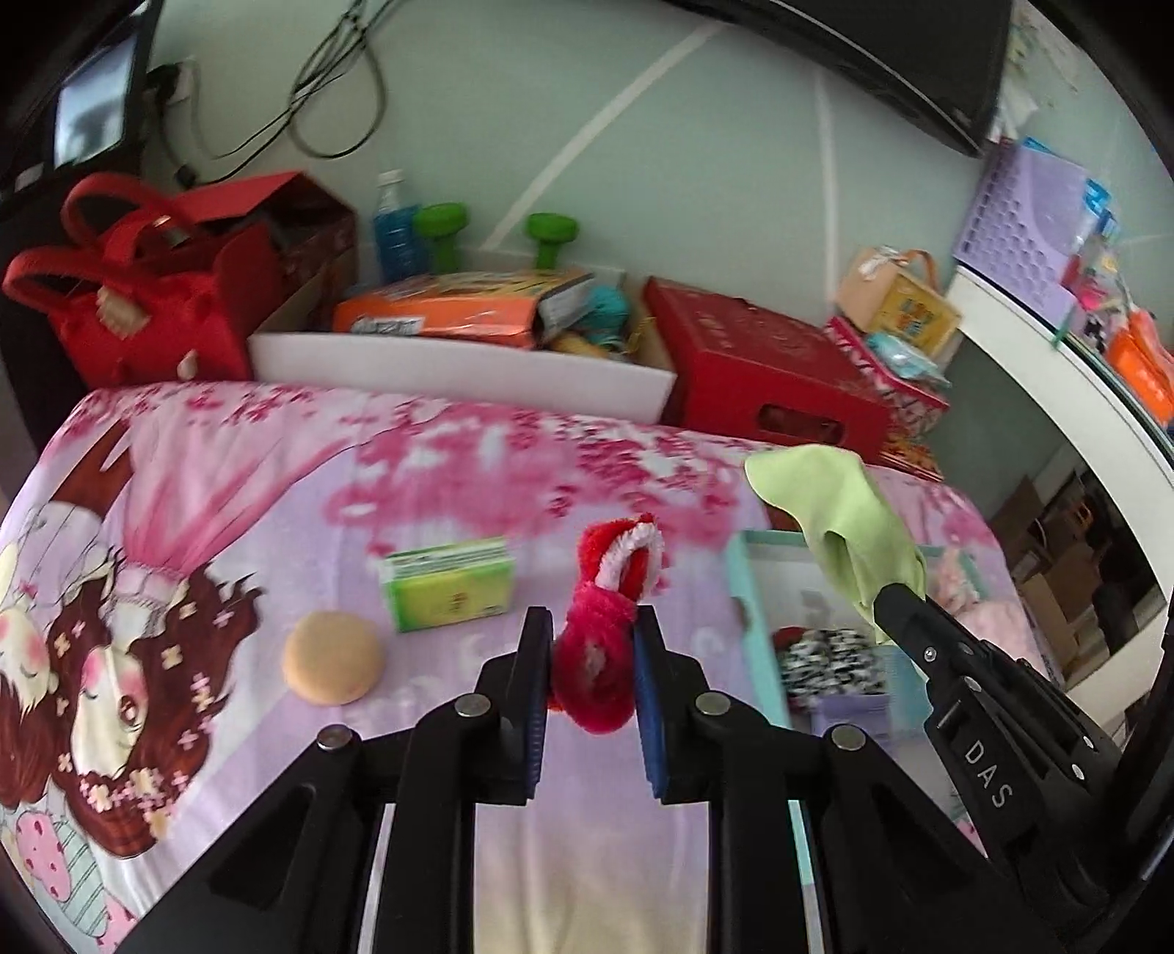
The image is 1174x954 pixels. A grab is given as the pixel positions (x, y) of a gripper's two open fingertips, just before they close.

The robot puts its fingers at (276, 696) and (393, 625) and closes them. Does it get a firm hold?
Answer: No

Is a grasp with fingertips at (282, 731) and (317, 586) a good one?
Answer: Yes

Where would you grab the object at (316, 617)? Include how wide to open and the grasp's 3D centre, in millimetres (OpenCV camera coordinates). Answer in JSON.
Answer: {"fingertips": [[300, 597], [376, 731]], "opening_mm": 87, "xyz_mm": [-127, 78, 193]}

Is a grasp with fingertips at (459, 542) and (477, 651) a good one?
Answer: Yes

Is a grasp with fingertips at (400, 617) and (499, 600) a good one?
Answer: No

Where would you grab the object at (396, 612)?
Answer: [[368, 622], [530, 593]]

